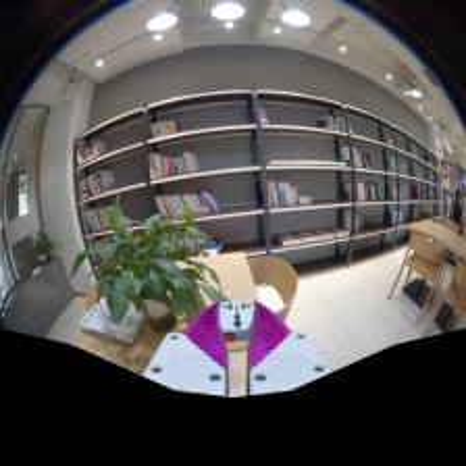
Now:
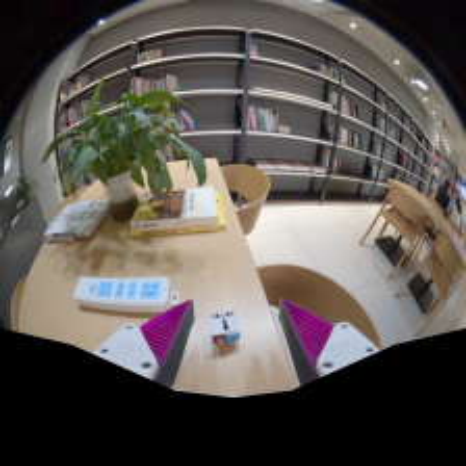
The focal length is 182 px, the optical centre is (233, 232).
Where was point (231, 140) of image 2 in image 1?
[256, 219]
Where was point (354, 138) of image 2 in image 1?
[371, 189]
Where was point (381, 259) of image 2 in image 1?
[409, 306]
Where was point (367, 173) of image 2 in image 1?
[387, 220]
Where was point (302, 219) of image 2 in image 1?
[331, 288]
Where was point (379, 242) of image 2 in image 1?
[406, 289]
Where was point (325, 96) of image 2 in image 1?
[337, 152]
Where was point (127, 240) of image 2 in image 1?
hidden
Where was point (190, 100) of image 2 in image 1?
[210, 179]
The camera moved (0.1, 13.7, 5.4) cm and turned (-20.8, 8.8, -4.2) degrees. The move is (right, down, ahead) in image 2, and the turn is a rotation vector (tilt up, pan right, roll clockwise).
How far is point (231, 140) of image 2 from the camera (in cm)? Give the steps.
In image 1: (256, 219)
Lens distortion: too large to triangulate
Estimated depth ~ 180.8 cm
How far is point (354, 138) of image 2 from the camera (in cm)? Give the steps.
In image 1: (371, 189)
Lens distortion: too large to triangulate
Estimated depth ~ 169.9 cm
